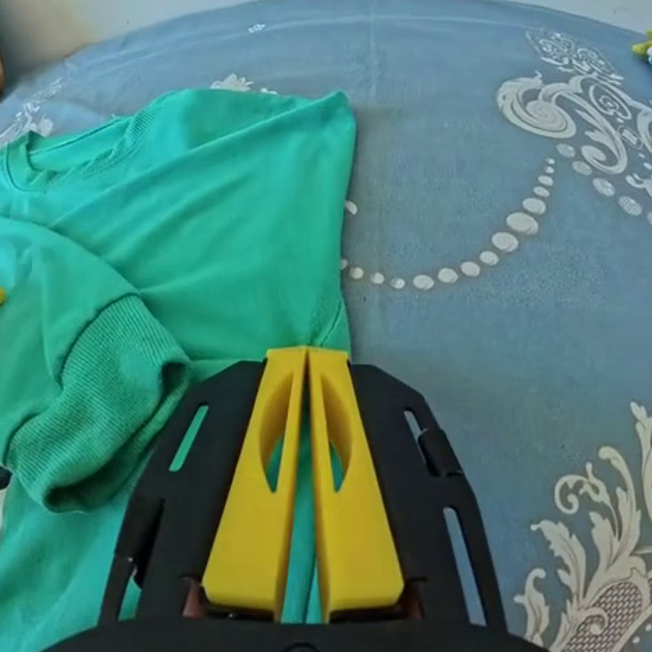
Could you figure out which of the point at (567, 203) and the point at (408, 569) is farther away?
point at (567, 203)
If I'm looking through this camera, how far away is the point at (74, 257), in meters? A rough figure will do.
0.21
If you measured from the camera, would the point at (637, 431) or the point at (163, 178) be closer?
point at (637, 431)
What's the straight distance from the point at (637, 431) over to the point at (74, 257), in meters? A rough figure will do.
0.33
